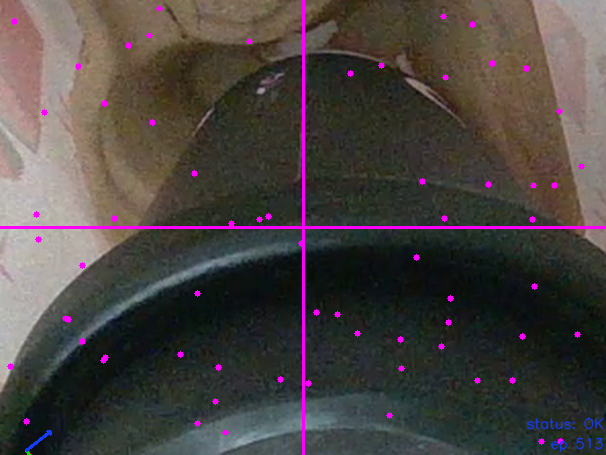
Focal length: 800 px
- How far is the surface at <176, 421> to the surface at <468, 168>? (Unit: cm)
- 5.6 centimeters
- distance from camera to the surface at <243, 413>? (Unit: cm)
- 6.6 centimeters
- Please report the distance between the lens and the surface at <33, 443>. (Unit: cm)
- 8.5 centimeters
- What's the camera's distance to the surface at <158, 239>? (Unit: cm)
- 8.1 centimeters
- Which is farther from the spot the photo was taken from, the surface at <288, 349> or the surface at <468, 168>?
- The surface at <468, 168>
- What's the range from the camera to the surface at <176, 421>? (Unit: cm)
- 6.9 centimeters
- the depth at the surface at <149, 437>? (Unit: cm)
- 6.9 centimeters
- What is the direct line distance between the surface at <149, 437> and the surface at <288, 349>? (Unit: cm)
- 1.4 centimeters
